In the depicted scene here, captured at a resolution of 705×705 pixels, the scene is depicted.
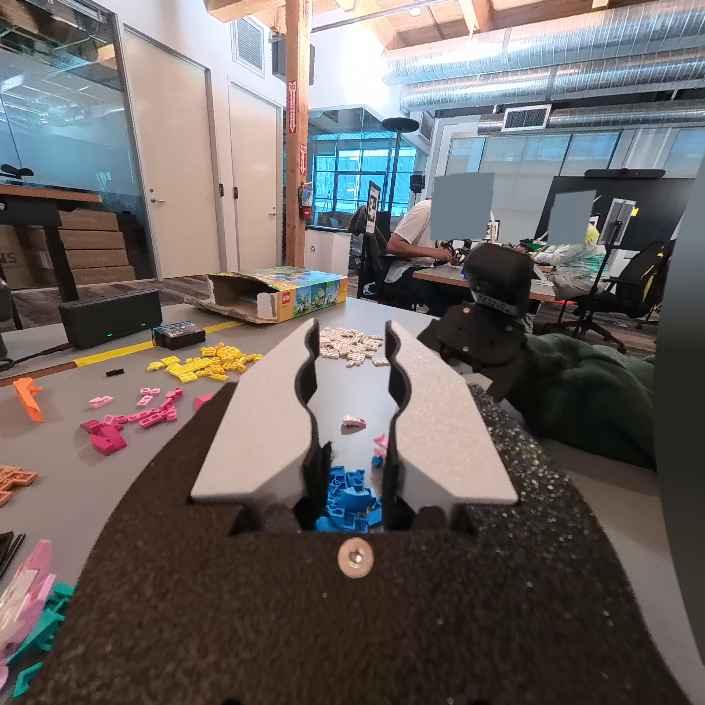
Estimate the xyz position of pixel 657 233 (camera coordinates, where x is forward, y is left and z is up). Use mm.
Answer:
(4142, -4270, 1663)

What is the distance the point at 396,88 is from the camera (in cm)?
458.9

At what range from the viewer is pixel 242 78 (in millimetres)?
3838

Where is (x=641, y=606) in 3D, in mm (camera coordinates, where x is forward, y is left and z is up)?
(167, -163, -143)

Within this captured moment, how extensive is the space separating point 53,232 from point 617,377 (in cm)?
212.1

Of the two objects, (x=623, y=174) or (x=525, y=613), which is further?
(x=623, y=174)

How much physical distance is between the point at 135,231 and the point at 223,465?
4352 mm

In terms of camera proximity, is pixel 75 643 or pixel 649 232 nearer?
pixel 75 643

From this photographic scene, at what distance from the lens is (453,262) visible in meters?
2.03

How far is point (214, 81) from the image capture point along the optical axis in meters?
3.56

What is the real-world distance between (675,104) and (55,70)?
7.29 meters

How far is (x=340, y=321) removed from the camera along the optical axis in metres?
0.60

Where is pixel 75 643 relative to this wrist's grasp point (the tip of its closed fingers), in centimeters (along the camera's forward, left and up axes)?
(-10.8, 4.1, -5.8)

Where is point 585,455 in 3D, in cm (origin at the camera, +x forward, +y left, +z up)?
(28.4, -22.4, -9.9)

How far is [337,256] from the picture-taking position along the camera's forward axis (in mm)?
4677

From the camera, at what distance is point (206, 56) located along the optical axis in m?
3.42

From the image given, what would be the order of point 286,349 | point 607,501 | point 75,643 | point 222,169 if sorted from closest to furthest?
point 75,643, point 286,349, point 607,501, point 222,169

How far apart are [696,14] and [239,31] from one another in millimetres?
4713

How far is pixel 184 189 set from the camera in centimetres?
367.2

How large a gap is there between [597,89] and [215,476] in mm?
5905

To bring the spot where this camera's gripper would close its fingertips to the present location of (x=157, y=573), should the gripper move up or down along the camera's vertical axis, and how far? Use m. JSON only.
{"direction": "down", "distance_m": 0.053}

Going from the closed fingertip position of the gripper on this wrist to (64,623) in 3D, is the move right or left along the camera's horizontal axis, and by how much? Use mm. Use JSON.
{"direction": "left", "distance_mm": 45}

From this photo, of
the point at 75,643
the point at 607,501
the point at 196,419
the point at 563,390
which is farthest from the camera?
the point at 563,390

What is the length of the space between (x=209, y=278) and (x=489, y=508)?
644 mm

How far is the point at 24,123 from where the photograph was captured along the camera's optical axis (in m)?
2.48

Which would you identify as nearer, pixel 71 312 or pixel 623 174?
pixel 71 312

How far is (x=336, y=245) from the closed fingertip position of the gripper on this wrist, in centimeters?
470.5
